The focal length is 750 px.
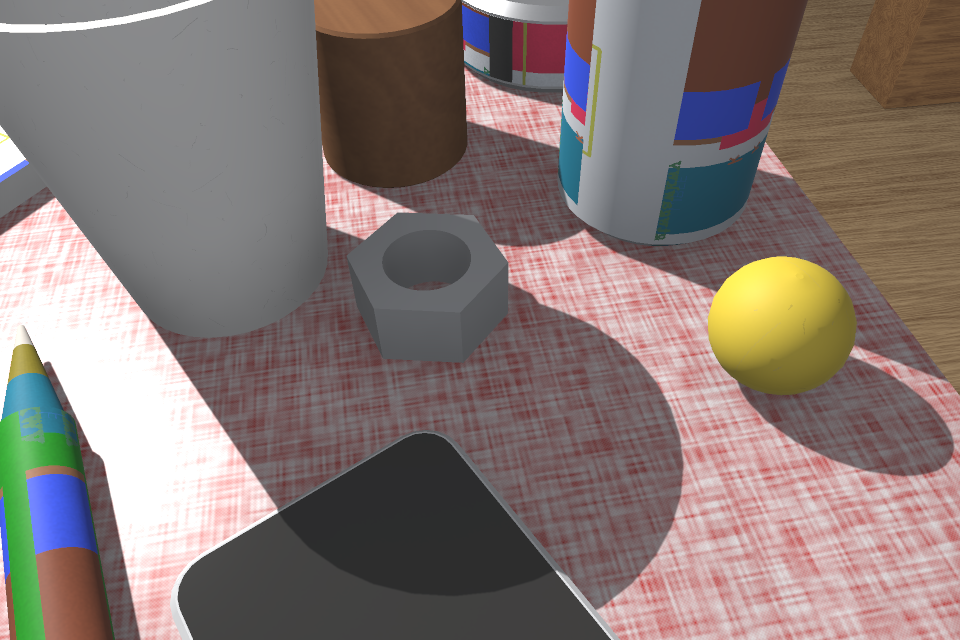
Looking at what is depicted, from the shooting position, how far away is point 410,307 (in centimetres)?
19.2

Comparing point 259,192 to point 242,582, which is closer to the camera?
point 242,582

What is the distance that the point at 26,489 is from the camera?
0.530 feet

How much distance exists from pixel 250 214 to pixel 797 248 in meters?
0.16

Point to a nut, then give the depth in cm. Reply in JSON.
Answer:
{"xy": [429, 259], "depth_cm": 22.0}

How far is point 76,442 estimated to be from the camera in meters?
0.18

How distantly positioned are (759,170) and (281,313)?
0.551 ft

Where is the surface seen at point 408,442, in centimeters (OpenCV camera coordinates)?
(-1.7, 2.9, 17.8)

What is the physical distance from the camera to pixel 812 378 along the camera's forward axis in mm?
177

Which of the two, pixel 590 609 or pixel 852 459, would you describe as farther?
pixel 852 459

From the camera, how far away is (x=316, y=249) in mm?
217

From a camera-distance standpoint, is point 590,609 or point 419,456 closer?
point 590,609

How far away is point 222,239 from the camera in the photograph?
184mm

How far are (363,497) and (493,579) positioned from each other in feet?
0.11

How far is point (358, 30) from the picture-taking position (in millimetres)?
219

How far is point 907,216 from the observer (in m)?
1.34

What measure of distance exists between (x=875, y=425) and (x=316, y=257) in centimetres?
15.6

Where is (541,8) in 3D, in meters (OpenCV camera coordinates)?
(0.022, -0.113, 0.273)
